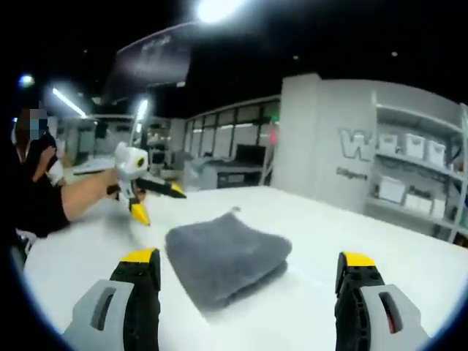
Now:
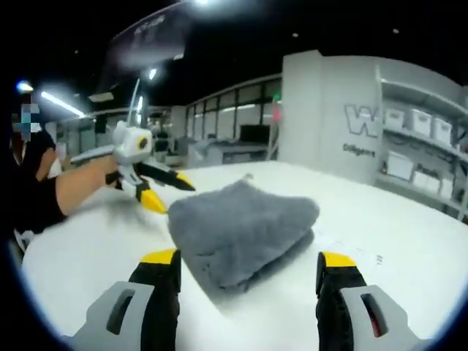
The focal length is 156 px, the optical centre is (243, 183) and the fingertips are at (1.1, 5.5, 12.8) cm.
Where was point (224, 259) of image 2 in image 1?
[210, 280]
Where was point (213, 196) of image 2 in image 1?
[204, 227]
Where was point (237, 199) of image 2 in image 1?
[224, 231]
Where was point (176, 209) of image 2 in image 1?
[172, 236]
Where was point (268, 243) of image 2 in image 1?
[245, 271]
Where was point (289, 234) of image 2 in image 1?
[263, 265]
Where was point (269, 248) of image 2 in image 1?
[246, 275]
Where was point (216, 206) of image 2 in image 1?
[206, 236]
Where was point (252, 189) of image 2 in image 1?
[238, 223]
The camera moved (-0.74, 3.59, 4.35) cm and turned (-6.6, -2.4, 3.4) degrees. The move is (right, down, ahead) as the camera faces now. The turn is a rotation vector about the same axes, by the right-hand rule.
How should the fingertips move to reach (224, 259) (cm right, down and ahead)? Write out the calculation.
In image 1: (210, 280)
Lens distortion: too large to triangulate
Depth: about 13.7 cm
Right of the camera: about -1.9 cm
Down from the camera: about 7.4 cm
Offset = (right, down, depth) - fingertips = (-1.9, 7.4, 13.7) - (1.1, 5.5, 12.8) = (-3.0, 1.9, 0.9) cm
Between the fingers? no
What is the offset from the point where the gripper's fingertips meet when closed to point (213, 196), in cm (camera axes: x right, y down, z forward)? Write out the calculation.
In image 1: (204, 227)
Lens distortion: too large to triangulate
Depth: about 25.2 cm
Right of the camera = (x - centre x) * depth / focal length = (213 - 243) * 25.2 / 156 = -4.8 cm
Down from the camera = (y - centre y) * depth / focal length = (196 - 183) * 25.2 / 156 = 2.1 cm
Offset = (right, down, depth) - fingertips = (-4.8, 2.1, 25.2) - (1.1, 5.5, 12.8) = (-5.9, -3.4, 12.4) cm
Between the fingers? no
